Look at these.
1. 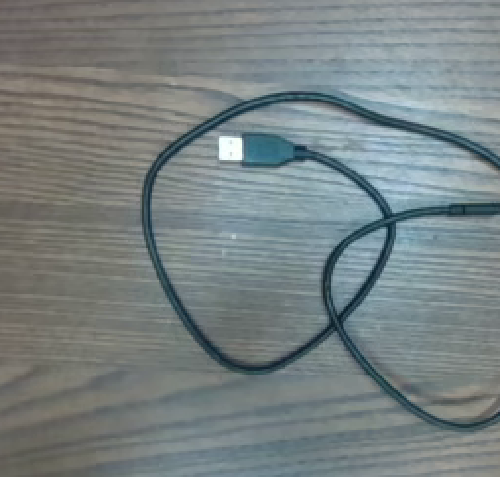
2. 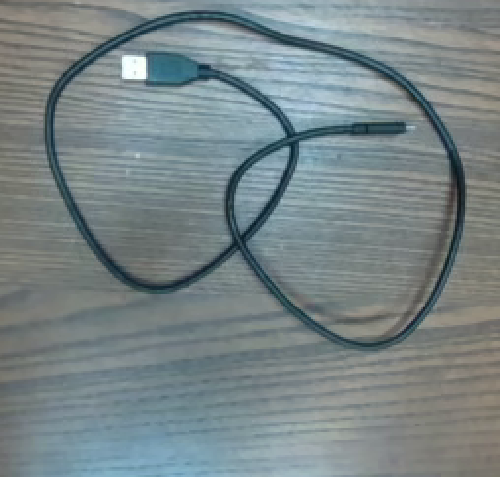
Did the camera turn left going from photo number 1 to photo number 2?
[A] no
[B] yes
[A]
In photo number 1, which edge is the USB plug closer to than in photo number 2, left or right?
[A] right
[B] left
[A]
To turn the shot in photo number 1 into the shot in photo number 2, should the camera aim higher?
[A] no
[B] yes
[A]
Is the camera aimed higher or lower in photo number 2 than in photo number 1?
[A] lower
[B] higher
[A]
